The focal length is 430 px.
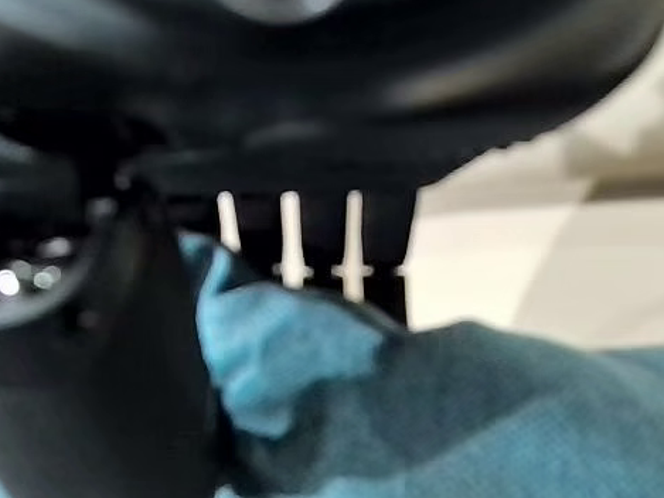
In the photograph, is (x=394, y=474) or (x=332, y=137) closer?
(x=332, y=137)

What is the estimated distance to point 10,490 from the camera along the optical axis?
0.073m

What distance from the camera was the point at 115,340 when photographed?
0.066m

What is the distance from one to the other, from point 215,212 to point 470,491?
0.315ft

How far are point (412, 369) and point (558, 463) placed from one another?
39 mm

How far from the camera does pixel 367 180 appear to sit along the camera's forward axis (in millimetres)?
91

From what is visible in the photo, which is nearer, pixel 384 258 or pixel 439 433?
pixel 439 433

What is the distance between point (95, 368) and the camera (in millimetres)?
64

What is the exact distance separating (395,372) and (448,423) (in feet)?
0.057

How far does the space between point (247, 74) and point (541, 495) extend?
0.357 feet

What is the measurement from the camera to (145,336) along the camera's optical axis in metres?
0.072

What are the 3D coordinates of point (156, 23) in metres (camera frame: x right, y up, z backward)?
(-0.020, 0.026, -0.050)

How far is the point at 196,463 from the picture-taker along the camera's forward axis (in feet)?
0.301

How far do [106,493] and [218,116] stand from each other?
7.1cm

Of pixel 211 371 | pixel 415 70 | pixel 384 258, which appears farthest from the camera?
pixel 384 258

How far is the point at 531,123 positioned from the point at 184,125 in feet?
0.174

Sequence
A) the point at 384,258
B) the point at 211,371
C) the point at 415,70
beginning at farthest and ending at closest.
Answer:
the point at 384,258 > the point at 211,371 > the point at 415,70

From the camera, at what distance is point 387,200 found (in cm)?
11.4

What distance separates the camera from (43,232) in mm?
63

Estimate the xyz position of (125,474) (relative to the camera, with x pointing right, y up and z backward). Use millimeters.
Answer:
(-39, -42, -76)

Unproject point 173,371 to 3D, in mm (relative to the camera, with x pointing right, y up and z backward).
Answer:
(-31, -24, -80)

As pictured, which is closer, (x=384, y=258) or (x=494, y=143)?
(x=494, y=143)

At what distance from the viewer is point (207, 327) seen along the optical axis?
105mm
